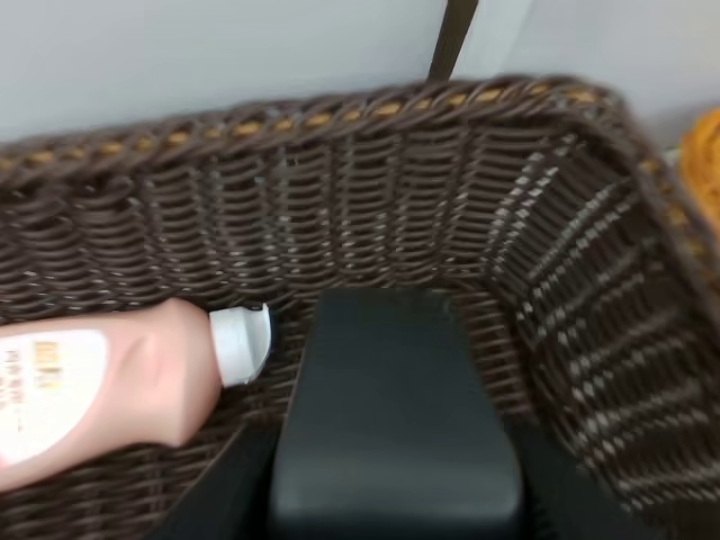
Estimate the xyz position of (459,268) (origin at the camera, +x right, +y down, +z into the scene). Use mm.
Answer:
(45, 1, 302)

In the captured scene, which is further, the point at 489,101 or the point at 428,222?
the point at 428,222

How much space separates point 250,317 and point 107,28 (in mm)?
105

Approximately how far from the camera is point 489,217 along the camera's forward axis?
0.279 metres

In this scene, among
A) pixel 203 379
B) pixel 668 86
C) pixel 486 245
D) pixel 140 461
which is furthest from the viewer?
pixel 668 86

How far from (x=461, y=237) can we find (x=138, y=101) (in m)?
0.140

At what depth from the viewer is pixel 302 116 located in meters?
0.227

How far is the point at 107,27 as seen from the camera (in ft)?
0.728

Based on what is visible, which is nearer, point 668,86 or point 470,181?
point 470,181

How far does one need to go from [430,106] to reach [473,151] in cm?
2.7

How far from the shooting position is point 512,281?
295 mm

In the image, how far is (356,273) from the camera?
0.954 ft

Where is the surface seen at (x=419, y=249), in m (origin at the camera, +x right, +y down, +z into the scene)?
(0.027, -0.007, 0.296)

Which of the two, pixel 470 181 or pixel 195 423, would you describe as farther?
pixel 470 181

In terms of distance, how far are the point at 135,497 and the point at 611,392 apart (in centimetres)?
18.0

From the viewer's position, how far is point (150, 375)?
21.5 cm

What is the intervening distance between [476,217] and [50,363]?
0.166 metres

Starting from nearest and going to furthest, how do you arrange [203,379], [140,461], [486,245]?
[203,379] < [140,461] < [486,245]

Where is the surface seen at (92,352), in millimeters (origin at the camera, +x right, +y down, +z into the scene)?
(-83, 27, 215)

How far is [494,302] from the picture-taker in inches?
11.81

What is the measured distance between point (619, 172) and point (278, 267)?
0.133 meters

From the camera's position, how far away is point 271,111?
0.227 meters

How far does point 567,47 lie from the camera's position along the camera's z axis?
287mm
